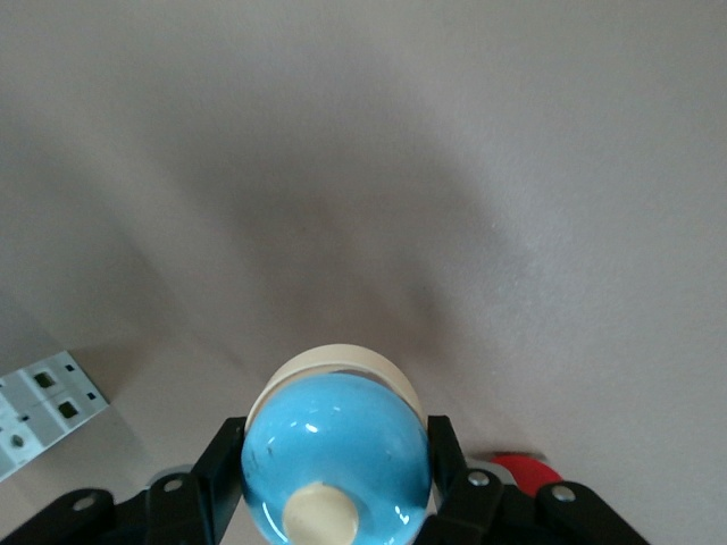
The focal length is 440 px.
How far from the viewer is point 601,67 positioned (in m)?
0.167

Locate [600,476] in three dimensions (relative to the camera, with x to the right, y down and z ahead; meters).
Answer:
(0.104, 0.089, 0.193)

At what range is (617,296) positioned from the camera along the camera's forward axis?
180mm

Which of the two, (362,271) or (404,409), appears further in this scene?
(362,271)

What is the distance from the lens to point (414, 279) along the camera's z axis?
189 millimetres

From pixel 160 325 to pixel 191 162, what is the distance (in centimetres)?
7.8

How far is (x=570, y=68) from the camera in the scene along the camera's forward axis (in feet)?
0.553

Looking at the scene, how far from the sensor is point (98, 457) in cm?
22.4

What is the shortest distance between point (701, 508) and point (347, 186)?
0.678ft

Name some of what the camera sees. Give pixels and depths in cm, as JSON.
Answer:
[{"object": "blue bell", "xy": [337, 455], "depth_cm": 11.6}]

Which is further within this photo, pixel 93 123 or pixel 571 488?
pixel 93 123

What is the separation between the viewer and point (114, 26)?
0.187 m

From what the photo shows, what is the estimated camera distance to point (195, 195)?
0.195 m

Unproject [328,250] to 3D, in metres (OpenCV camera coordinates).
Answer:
(-0.016, -0.010, 0.192)

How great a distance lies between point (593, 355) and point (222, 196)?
174 mm

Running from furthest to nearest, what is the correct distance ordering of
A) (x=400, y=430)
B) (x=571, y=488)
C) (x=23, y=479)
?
1. (x=23, y=479)
2. (x=400, y=430)
3. (x=571, y=488)

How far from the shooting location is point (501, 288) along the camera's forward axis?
18.5 cm

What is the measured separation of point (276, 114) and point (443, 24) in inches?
2.99
